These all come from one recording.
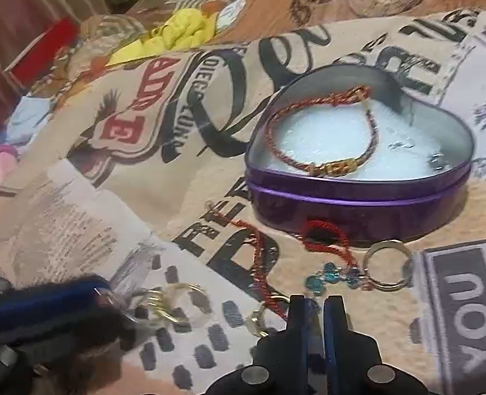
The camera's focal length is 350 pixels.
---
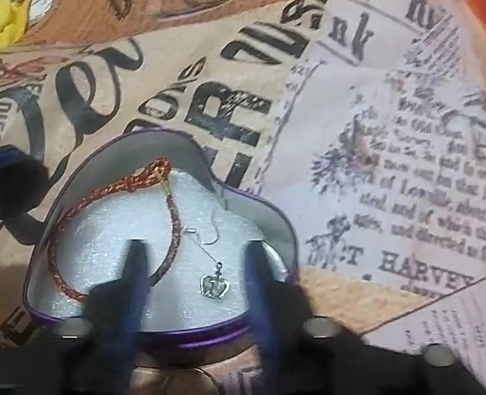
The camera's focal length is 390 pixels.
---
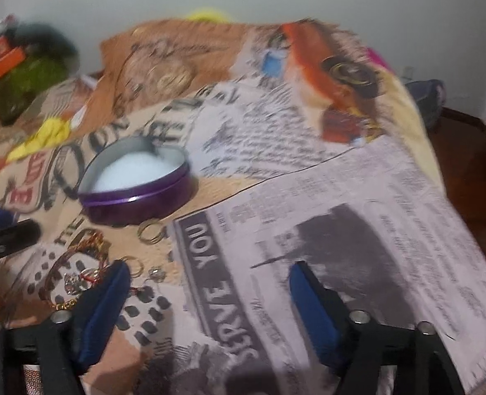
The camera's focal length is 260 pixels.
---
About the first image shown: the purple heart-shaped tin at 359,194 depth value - 12.4 centimetres
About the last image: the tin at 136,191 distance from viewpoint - 18.4 centimetres
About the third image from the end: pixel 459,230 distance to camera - 13.2 centimetres
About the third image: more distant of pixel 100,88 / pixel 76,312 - pixel 100,88
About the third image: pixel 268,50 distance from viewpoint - 58.7 centimetres
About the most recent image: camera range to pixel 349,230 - 18.3 centimetres
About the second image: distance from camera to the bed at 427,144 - 19.3 centimetres
